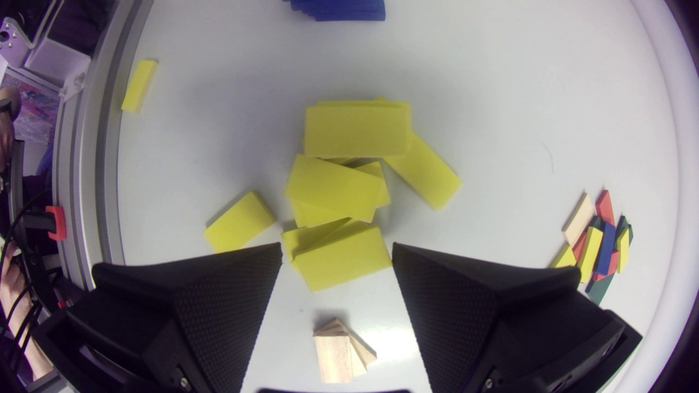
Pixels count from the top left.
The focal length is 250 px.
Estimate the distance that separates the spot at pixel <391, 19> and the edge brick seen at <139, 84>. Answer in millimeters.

182 millimeters

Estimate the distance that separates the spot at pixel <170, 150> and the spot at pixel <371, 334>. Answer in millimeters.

170 millimeters

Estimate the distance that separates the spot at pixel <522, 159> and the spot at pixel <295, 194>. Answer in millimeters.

134 millimeters

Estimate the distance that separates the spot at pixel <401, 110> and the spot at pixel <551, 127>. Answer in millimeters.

121 millimeters

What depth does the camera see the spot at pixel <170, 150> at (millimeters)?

134 millimeters

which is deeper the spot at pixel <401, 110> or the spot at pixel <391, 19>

The spot at pixel <391, 19>

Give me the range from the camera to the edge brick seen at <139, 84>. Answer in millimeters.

129 millimeters

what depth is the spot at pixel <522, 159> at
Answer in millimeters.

123 millimeters

